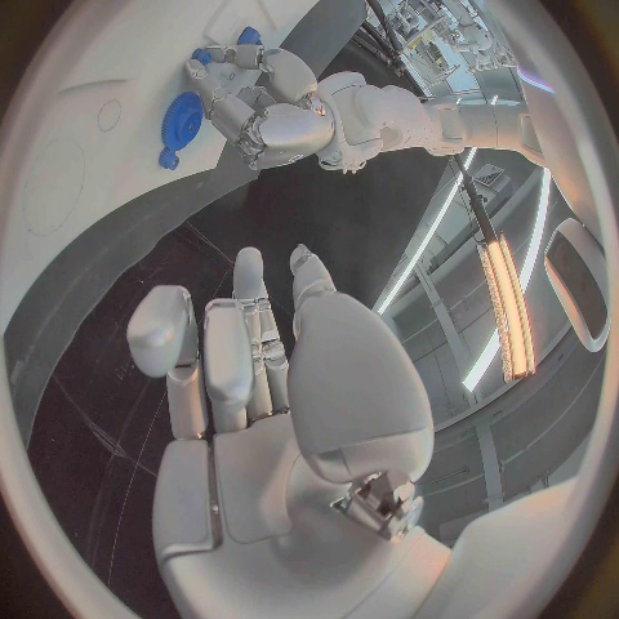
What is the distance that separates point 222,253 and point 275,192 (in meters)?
0.386

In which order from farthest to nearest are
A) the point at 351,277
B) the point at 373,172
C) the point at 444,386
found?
1. the point at 444,386
2. the point at 351,277
3. the point at 373,172

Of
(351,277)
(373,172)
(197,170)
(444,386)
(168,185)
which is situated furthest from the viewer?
(444,386)

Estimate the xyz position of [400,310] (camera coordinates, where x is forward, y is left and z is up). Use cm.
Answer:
(259.6, -157.6, -1.6)

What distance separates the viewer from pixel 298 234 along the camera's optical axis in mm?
916

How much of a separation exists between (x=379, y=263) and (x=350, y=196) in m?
0.405

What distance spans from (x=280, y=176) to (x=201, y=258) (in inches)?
20.30

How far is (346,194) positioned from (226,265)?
0.721 m

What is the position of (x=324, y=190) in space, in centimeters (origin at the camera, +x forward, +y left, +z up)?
(83.0, -10.8, 49.7)

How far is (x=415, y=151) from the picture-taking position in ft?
2.528

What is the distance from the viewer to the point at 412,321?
2.444 meters

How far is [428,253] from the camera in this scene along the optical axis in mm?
2547

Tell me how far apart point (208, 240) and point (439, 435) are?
2084mm

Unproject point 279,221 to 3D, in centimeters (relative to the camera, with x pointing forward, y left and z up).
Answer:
(87.1, 12.9, 37.0)

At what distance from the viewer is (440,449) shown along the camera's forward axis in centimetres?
107.1

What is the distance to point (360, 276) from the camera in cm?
108.1

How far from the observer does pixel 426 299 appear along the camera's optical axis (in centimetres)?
225.4

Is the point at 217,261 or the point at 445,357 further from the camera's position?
the point at 445,357

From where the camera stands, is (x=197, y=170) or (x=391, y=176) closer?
(x=197, y=170)

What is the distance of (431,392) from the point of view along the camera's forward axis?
71.19 inches

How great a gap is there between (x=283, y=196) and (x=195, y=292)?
571mm

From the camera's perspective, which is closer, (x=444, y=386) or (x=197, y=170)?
(x=197, y=170)

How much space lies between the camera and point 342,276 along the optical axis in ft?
3.493
